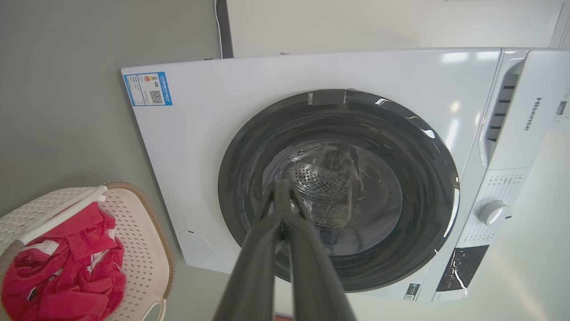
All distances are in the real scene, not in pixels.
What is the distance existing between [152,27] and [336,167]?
22.08 inches

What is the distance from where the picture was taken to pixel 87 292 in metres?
0.352

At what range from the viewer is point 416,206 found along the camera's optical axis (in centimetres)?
43.1

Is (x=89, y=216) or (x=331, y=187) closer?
(x=89, y=216)

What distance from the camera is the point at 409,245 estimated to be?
0.470m

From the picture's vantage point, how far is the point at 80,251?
346 millimetres

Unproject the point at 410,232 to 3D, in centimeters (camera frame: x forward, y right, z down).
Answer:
(45.9, 26.8, 13.4)

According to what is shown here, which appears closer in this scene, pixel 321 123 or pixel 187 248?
pixel 321 123

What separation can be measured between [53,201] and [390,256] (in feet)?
2.027

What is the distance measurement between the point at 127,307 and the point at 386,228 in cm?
55.6

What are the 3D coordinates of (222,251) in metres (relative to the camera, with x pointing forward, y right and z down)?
(0.625, -0.176, 0.233)

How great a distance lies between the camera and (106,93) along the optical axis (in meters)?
0.424

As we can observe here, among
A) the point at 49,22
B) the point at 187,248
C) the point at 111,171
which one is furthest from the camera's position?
the point at 187,248

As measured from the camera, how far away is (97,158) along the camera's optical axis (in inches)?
16.43

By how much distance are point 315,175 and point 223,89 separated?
0.269m

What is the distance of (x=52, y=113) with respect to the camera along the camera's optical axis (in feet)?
1.101

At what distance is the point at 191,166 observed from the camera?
0.505 metres

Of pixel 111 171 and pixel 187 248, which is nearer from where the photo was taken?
pixel 111 171

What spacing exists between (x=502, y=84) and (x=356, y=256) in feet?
1.450

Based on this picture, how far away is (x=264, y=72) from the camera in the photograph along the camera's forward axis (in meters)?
0.384

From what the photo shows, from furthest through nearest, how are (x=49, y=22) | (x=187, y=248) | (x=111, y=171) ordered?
(x=187, y=248) > (x=111, y=171) > (x=49, y=22)

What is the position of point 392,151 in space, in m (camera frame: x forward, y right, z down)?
(0.389, 0.194, -0.033)

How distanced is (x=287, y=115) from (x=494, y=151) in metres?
0.400
